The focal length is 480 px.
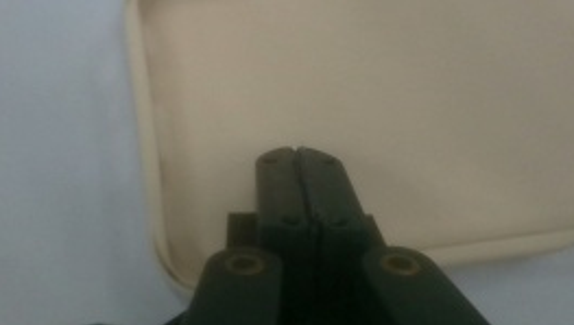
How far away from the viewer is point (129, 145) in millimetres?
116

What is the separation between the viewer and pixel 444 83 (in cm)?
12.1

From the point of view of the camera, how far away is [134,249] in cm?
11.3

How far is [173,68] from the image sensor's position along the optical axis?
9.9 centimetres

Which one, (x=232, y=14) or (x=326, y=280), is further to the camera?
(x=232, y=14)

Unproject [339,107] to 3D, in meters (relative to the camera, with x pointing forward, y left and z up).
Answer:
(0.098, -0.011, 0.011)

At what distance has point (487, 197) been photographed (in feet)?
0.326

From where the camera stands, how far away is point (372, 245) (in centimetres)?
7.6

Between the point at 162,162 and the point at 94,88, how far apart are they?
3.5 centimetres

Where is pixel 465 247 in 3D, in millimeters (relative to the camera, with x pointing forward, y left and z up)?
(96, -35, -17)

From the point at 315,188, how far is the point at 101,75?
68 millimetres

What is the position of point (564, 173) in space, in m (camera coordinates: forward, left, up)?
(0.120, -0.067, -0.003)

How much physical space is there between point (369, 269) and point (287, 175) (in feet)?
0.084

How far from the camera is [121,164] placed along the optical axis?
11.6cm

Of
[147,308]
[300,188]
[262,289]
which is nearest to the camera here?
[262,289]

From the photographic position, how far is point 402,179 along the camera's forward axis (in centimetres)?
9.8

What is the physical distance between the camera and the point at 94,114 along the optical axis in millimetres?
117

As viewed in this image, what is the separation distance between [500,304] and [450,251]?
0.024 meters

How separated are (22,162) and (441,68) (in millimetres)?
108

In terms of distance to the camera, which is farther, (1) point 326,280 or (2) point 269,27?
(2) point 269,27

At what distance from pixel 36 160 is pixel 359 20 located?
3.34 inches

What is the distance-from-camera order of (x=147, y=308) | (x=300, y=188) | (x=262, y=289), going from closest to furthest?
(x=262, y=289)
(x=300, y=188)
(x=147, y=308)
